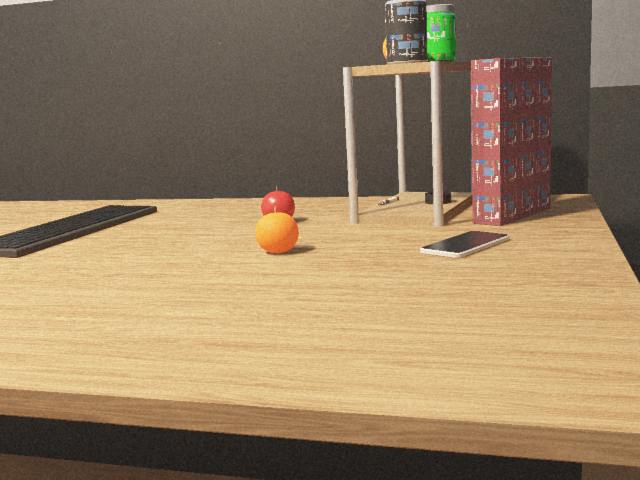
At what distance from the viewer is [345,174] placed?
74.05 inches

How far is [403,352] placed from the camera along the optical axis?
694 mm

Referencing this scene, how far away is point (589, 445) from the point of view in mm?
531

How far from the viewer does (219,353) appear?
0.719 m

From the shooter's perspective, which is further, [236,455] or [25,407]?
[236,455]

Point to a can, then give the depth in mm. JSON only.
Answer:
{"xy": [406, 31], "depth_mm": 1267}

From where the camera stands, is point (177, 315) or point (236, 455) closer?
point (177, 315)

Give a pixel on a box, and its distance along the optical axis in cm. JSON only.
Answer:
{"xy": [510, 138], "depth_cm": 124.5}

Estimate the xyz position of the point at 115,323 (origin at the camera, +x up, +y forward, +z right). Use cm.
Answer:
(-9.6, 83.3, -23.6)

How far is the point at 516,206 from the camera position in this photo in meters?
1.286

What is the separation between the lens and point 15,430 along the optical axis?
2364 millimetres

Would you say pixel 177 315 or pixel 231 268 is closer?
pixel 177 315

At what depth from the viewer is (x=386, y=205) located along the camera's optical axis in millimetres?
1432

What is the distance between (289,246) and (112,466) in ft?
4.847

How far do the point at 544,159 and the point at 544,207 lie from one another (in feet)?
0.299

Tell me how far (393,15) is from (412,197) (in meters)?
0.395

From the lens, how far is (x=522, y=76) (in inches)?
49.38

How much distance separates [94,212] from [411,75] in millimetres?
823

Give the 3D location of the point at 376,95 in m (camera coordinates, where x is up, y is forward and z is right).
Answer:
(0.363, 1.815, 0.142)
